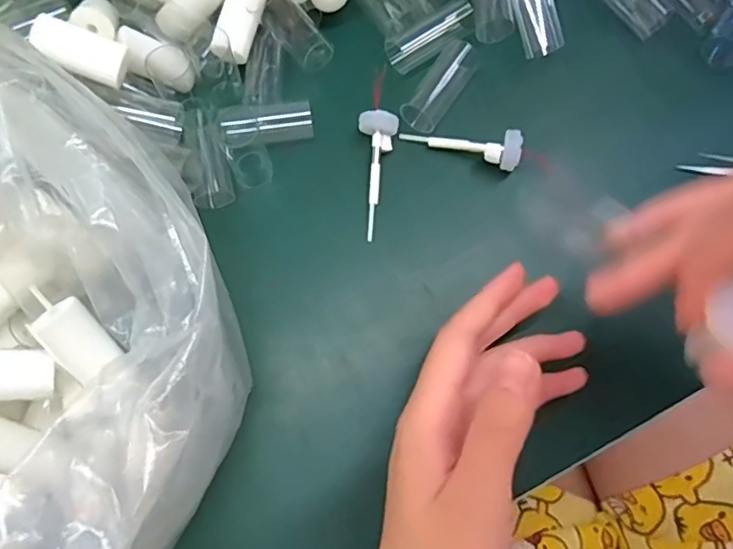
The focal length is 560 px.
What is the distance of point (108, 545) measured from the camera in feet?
0.552

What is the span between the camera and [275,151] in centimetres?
30.4

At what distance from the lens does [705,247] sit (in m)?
0.167

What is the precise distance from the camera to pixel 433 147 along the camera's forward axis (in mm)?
302

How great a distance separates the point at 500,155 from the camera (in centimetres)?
29.3

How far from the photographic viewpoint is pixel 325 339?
0.927 ft

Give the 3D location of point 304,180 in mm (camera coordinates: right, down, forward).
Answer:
(-34, -51, 301)

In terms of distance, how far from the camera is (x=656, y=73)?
0.320 meters

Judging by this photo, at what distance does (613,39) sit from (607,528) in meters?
0.355

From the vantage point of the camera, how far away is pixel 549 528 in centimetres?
42.9

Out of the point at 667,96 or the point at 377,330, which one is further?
the point at 667,96

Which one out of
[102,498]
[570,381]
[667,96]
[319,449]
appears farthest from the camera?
[667,96]

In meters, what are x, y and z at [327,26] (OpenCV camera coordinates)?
(-0.023, -0.140, 0.314)

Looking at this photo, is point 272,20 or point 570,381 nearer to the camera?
point 570,381

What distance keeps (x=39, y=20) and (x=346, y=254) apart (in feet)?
0.591

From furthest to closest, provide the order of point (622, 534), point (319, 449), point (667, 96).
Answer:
point (622, 534) → point (667, 96) → point (319, 449)

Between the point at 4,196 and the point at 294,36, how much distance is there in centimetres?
17.4

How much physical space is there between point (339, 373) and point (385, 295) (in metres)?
0.046

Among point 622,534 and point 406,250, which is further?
point 622,534

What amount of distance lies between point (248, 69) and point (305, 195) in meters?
0.075

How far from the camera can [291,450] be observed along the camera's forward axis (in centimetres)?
27.2

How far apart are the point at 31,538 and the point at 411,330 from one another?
17.9cm

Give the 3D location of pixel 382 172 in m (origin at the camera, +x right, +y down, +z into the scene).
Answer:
(0.008, -0.055, 0.297)
